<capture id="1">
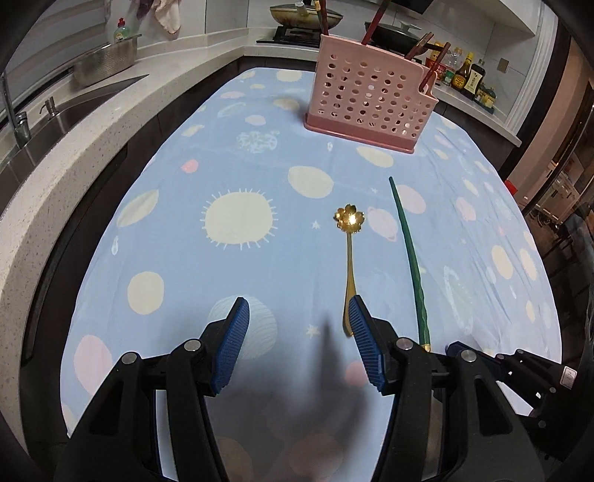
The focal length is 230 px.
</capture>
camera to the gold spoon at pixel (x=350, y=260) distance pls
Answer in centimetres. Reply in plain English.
From the viewpoint of this photo, the gold spoon at pixel (x=350, y=260) is 18.7 cm away.
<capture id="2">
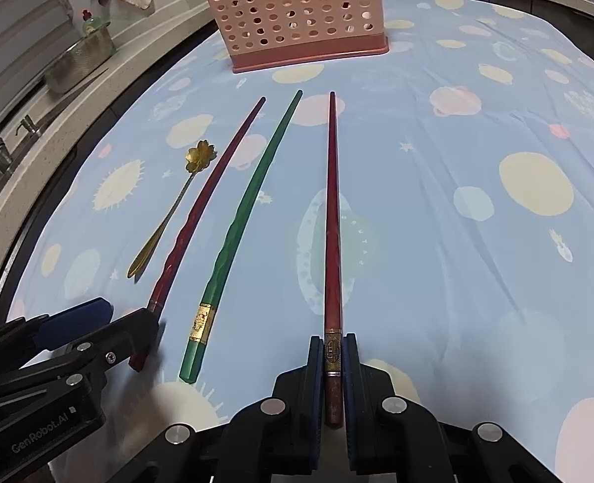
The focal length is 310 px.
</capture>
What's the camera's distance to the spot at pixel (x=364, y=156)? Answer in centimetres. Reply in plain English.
The spot at pixel (x=364, y=156) has a depth from the camera of 18.3 cm.
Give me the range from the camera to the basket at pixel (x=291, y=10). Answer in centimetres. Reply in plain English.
The basket at pixel (x=291, y=10) sits 25.2 cm from the camera.
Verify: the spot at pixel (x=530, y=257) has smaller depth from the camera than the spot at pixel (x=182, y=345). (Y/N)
Y
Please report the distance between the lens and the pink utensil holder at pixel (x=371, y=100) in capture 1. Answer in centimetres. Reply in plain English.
The distance between the lens and the pink utensil holder at pixel (x=371, y=100) in capture 1 is 25.5 cm.
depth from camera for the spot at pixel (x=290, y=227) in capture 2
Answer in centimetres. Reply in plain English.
The depth at the spot at pixel (x=290, y=227) in capture 2 is 16.6 cm.
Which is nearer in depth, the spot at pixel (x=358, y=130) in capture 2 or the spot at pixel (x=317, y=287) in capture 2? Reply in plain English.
The spot at pixel (x=358, y=130) in capture 2 and the spot at pixel (x=317, y=287) in capture 2 differ in depth, and the closer of them is the spot at pixel (x=317, y=287) in capture 2.
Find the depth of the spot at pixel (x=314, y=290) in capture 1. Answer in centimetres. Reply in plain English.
Along the camera's viewing axis, the spot at pixel (x=314, y=290) in capture 1 is 16.7 cm out.
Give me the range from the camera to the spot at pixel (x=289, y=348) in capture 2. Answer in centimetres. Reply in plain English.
In camera coordinates, the spot at pixel (x=289, y=348) in capture 2 has a depth of 12.8 cm.
